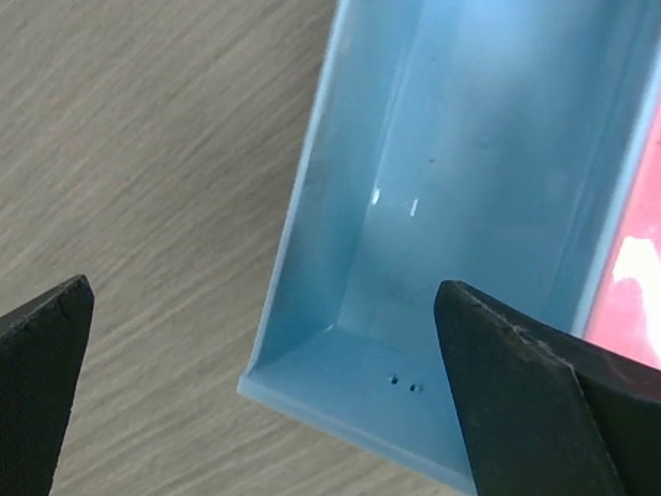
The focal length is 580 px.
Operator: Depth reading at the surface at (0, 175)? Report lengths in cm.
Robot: 26.6 cm
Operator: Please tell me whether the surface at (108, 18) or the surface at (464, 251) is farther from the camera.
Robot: The surface at (108, 18)
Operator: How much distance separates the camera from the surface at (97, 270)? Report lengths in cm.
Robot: 25.3 cm
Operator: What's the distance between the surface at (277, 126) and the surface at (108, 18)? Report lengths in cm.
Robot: 9.7 cm
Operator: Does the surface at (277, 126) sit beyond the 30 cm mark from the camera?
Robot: No
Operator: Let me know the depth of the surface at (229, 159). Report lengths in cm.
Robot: 23.0 cm
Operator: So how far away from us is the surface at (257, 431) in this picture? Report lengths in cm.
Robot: 23.5 cm
